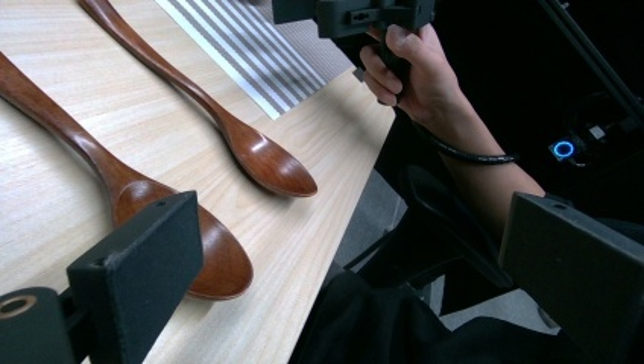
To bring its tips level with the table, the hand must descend 7.9 cm.
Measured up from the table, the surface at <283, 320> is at 0.0 cm.
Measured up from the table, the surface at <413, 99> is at 6.9 cm.
